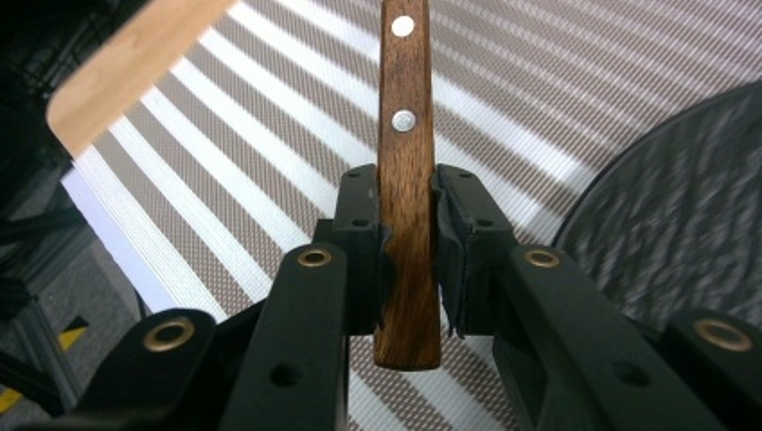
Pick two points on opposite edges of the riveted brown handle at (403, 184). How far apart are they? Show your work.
Actual span: about 1.4 cm
Opposite edges: (378, 184), (430, 184)
Apparent span = 430 - 378 = 52 px
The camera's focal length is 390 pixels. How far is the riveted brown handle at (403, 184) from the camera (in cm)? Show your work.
Distance = focal length * actual span / apparent span = 390 * 1.4 / 52 = 10.5 cm
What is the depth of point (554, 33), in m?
0.167
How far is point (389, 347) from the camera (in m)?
0.094
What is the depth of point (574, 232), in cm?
11.9
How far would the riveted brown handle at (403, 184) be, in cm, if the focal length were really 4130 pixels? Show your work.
Distance = focal length * actual span / apparent span = 4130 * 1.4 / 52 = 111.2 cm
